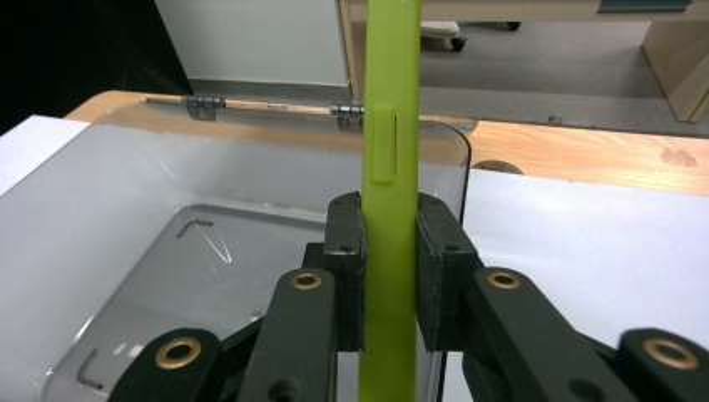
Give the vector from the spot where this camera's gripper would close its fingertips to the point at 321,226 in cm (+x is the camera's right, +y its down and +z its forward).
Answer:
(-3.3, 1.3, 16.4)

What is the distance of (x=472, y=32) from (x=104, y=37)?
63.15 inches

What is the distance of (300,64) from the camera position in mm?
1433

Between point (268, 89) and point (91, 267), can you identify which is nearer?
point (91, 267)

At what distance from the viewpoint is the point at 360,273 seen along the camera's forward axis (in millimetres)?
77

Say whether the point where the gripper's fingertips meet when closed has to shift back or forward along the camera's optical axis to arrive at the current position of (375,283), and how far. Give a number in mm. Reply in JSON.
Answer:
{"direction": "back", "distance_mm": 20}

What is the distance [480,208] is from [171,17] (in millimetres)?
1603

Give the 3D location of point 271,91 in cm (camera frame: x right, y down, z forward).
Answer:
(-35.2, -46.9, 156.0)

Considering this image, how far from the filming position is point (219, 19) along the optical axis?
1382 millimetres

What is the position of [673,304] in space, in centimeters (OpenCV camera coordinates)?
(18.3, 5.9, 20.6)

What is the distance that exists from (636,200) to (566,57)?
1.65 meters

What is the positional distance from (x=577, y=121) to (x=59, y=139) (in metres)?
1.46

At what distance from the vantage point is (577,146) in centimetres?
33.3

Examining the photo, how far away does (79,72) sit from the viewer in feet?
4.04

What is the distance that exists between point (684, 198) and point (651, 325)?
113 millimetres

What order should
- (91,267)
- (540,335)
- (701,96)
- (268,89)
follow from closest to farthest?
(540,335)
(91,267)
(701,96)
(268,89)

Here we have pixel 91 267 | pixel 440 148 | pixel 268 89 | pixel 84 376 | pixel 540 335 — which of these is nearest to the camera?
pixel 540 335

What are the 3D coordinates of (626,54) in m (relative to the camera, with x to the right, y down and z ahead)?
(1.182, -0.633, 1.562)

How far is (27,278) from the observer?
0.660 feet

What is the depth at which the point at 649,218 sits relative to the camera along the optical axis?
247 mm

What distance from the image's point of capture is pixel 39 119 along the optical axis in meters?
0.45

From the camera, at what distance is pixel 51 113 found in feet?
3.94

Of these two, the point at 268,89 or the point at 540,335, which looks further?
the point at 268,89

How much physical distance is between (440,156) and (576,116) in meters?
1.39

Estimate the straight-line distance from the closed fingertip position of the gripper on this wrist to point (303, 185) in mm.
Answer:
171

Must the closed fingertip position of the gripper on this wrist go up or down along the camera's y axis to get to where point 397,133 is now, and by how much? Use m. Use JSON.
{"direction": "up", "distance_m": 0.024}
